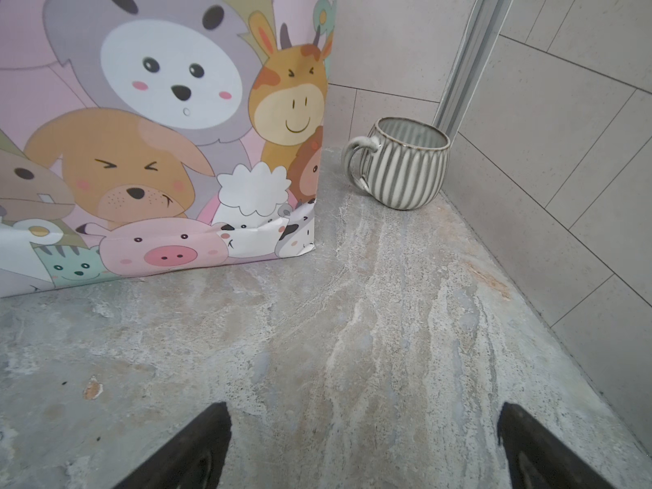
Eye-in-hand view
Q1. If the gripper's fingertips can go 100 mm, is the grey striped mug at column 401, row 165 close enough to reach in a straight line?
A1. No.

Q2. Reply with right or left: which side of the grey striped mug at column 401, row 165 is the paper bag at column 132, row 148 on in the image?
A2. left

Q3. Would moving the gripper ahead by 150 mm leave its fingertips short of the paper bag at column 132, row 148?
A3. No.

